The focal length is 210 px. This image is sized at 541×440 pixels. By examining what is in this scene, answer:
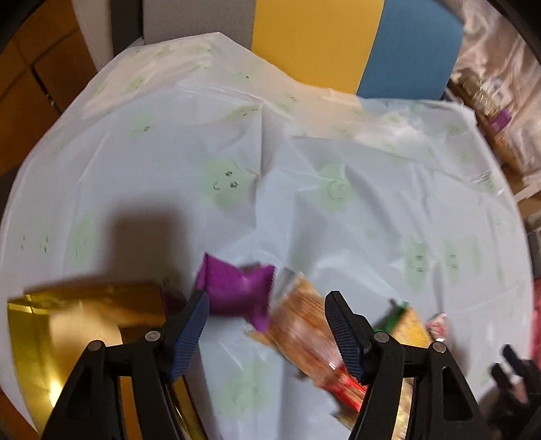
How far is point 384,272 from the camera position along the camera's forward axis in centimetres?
20.4

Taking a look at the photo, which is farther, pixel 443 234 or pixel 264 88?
pixel 264 88

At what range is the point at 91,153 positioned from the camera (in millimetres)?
225

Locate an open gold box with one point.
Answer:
[72, 327]

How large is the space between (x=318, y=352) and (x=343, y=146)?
0.249m

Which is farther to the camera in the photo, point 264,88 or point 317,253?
point 264,88

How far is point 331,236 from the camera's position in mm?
210

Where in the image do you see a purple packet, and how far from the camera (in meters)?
(236, 292), 0.158 meters

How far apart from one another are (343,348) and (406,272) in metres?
0.180

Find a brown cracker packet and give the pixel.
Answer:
(302,327)

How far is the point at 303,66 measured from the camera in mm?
556

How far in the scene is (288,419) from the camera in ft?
0.456

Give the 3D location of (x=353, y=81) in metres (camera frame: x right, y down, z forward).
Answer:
(0.283, -0.478, 0.578)

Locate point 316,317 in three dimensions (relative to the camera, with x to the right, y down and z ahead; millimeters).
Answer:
(39, 81, 162)

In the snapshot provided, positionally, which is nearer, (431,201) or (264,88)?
(431,201)

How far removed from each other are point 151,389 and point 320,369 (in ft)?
0.481

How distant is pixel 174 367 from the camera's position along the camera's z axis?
5.9 centimetres

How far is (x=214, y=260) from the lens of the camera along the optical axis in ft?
0.571

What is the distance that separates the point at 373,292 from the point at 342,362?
81 millimetres

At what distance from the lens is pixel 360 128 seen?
19.06 inches
